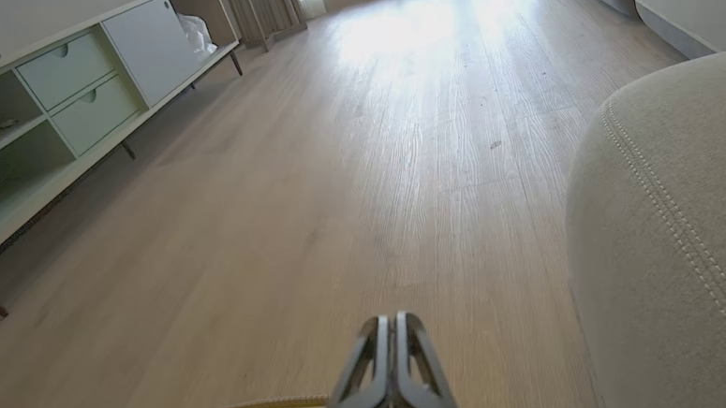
From where the camera is, is the point at column 53, row 321 the more distant one compared to the point at column 502, row 240? Yes or no?
Answer:
Yes.
What's the length of the vector from the point at column 502, row 240 to the point at column 255, row 201? In m, please. Round it.
Answer:
0.72
How far from the point at column 199, row 66 is the point at column 174, row 278? In m, please. Round it.
Answer:
1.43
does the point at column 255, row 201 sit further than 2 m away from the lens
Yes or no?
Answer:
No.
Give the 3D distance separating the point at column 53, row 321 and the point at column 637, row 133. In m, please. Round it.
Answer:
1.25
What distance is the point at column 174, row 278 from the camera at? In m, please. Round it.
Answer:
1.09
Depth order question: does the point at column 637, row 133 come after the point at column 322, row 111 going away from the camera? Yes or no?
Answer:
No.
How far away does the point at column 199, row 66 sit from the point where this was shot? In m, please. Round it.
Answer:
2.24
